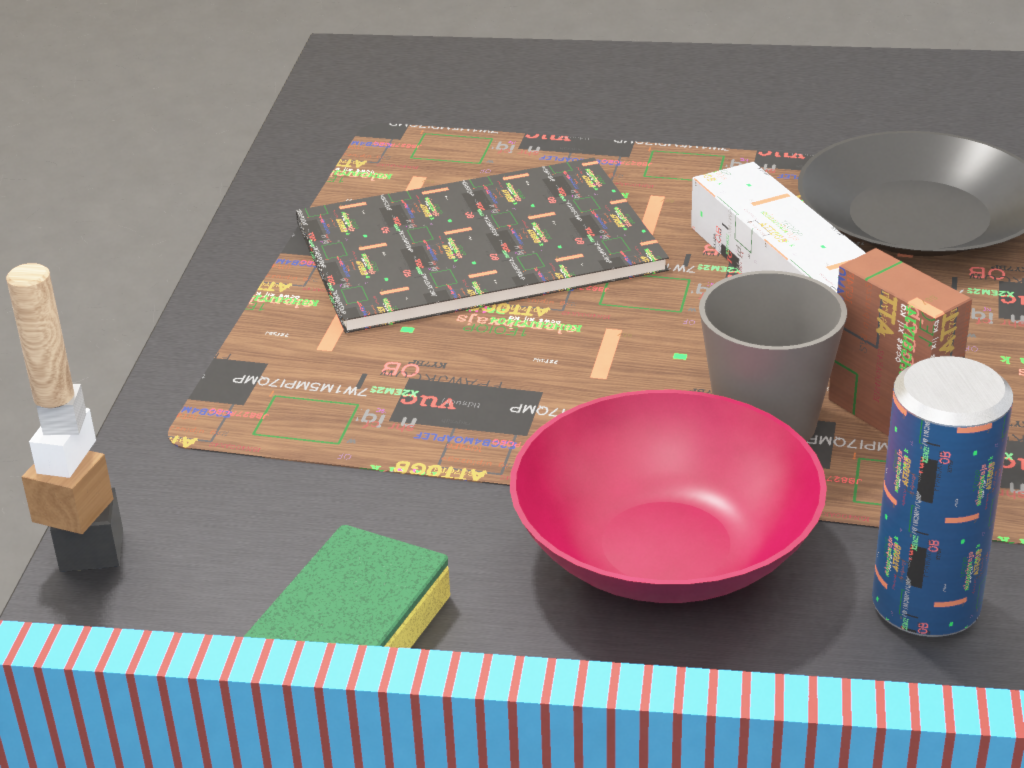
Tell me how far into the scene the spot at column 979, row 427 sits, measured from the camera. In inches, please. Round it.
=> around 32 inches
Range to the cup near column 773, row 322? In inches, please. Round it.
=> around 41 inches
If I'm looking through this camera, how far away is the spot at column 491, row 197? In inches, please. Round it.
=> around 49 inches
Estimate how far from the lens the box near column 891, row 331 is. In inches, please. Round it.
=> around 39 inches
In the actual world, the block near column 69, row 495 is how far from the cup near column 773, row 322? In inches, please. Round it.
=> around 16 inches
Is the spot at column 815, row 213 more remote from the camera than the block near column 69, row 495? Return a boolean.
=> true
